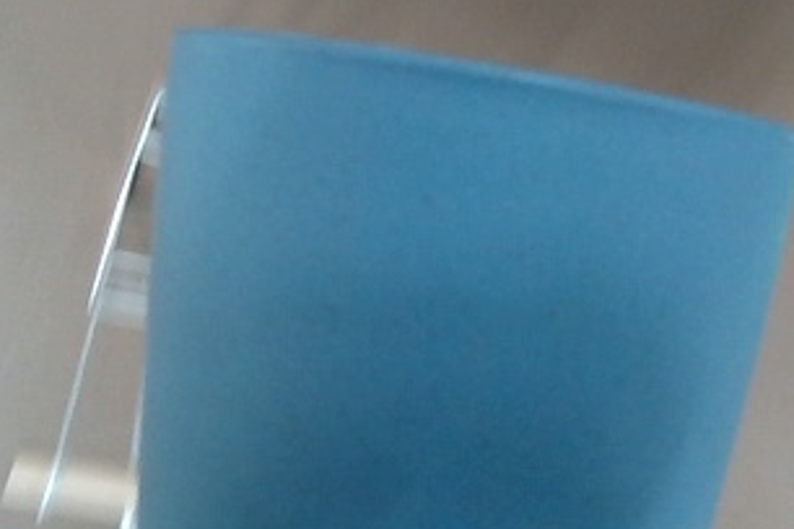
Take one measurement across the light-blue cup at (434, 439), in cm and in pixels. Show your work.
Physical size ≈ 6.4 cm
Endpoints: (144, 419), (726, 460)
Size in pixels = √((726 - 144)² + (460 - 419)²) = 583 px
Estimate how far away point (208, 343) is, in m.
0.100
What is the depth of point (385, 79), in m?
0.088
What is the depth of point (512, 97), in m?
0.088
